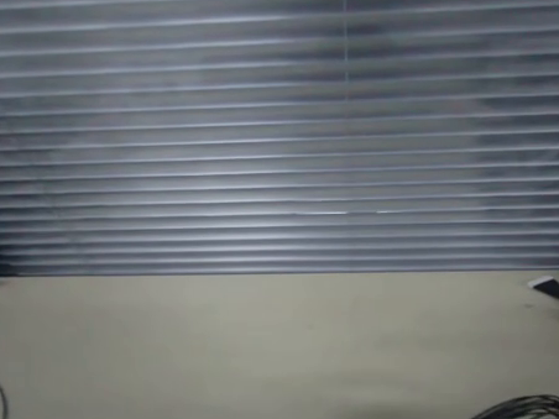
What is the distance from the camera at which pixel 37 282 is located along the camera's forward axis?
1.727 feet

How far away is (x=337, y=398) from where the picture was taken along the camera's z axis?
259 millimetres

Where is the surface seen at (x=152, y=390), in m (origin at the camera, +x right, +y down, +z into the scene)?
(-0.101, 0.191, 0.291)

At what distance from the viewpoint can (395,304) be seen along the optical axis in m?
0.394

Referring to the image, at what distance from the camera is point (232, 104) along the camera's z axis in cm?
51.8

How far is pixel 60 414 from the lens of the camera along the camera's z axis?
277mm

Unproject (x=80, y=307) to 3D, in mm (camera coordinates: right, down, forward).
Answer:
(-219, 148, 444)

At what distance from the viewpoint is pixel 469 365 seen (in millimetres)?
284

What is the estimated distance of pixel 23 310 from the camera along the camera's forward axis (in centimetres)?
44.1

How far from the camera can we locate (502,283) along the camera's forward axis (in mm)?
417

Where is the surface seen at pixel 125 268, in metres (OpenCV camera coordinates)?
(-0.207, 0.110, 0.552)

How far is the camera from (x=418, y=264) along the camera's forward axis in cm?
47.7

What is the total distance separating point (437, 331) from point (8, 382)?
0.379 m
